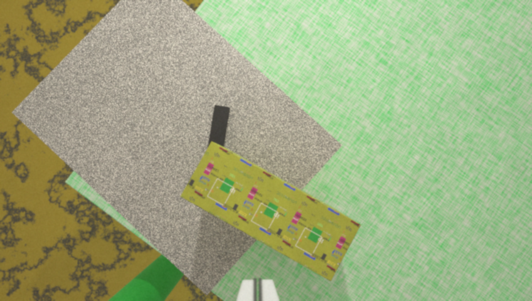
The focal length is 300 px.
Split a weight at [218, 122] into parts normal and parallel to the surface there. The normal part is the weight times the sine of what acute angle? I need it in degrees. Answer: 90
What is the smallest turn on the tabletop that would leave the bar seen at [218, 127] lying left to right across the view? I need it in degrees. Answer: 81
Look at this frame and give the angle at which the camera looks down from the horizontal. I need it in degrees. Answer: 87
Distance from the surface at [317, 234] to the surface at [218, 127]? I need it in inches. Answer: 11.0
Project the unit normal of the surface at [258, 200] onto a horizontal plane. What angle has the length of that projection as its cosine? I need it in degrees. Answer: 90
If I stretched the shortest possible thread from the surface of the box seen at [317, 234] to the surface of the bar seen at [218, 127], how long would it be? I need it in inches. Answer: 0.2
